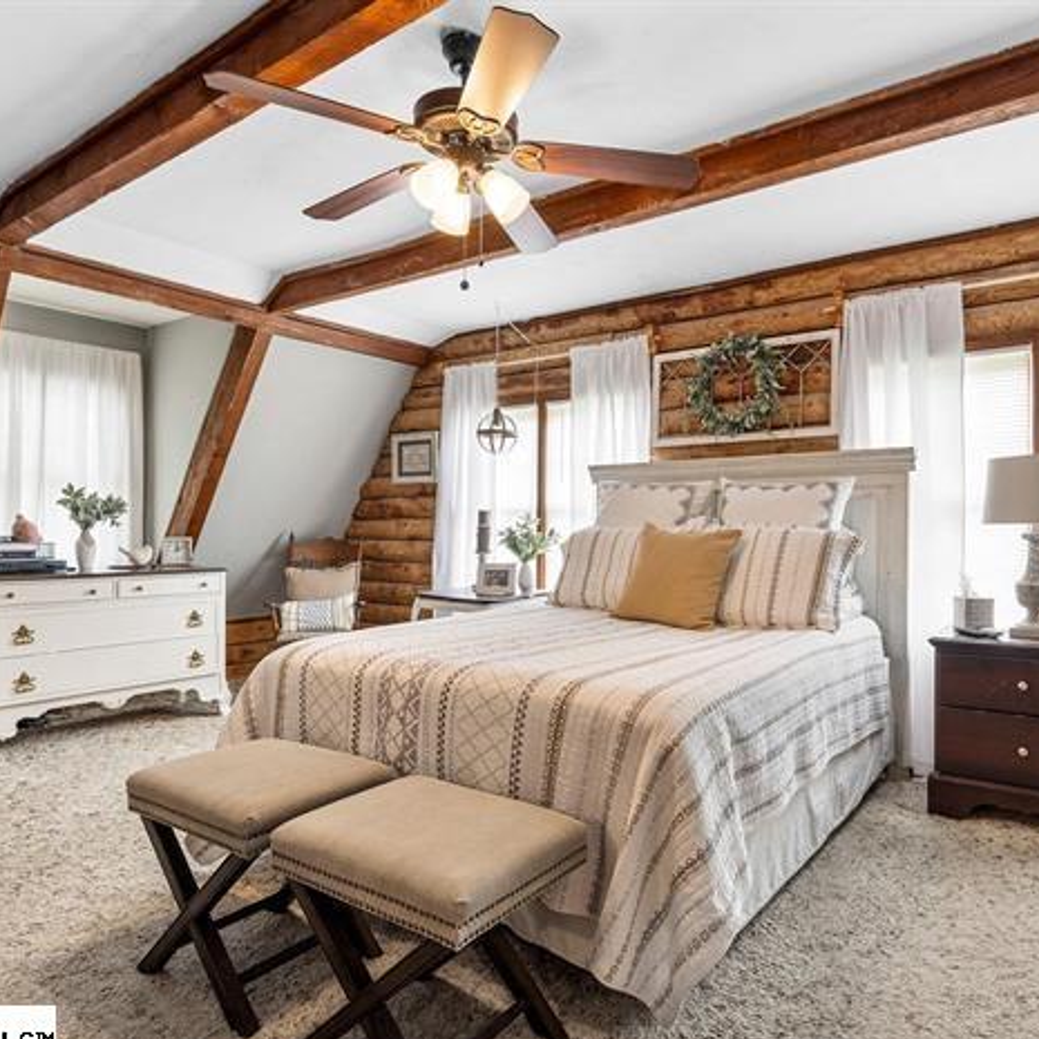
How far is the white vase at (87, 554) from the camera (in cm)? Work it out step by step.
Endpoints: (85, 530), (85, 573)
Real size ≈ 22.7 cm
Size in the image = 573 - 530 = 43 px
Focal length ≈ 790 px
Depth = focal length · real size / size in the image = 790 · 22.7 / 43 = 417.0 cm
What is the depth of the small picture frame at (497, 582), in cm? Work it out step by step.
Endpoints: (475, 585), (519, 585)
Real size ≈ 23.4 cm
Size in the image = 519 - 475 = 44 px
Depth = focal length · real size / size in the image = 790 · 23.4 / 44 = 420.1 cm
